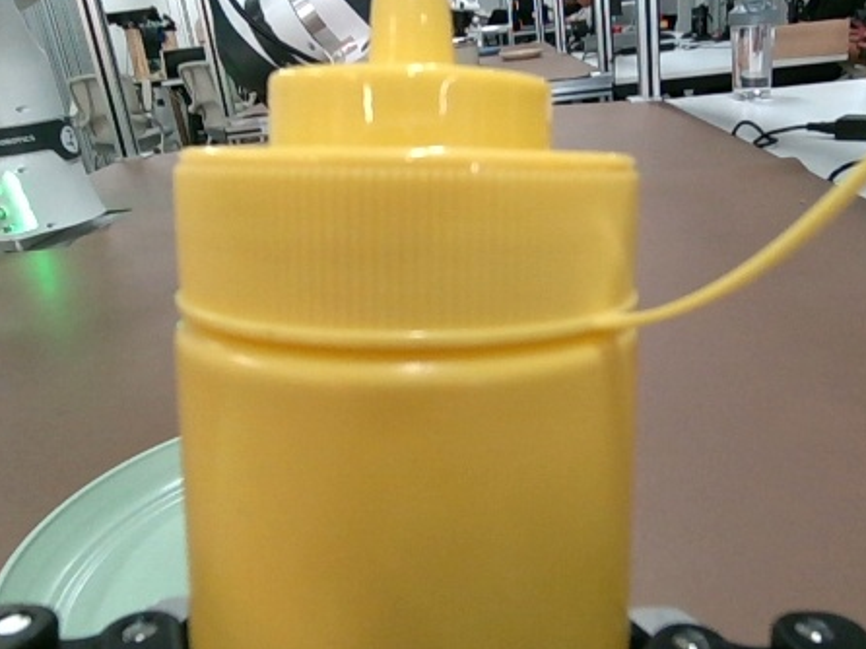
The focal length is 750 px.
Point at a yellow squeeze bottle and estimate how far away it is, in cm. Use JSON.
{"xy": [406, 389], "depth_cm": 7.7}
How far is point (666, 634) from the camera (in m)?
0.110
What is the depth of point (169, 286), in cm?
73.9
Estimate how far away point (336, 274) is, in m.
0.076
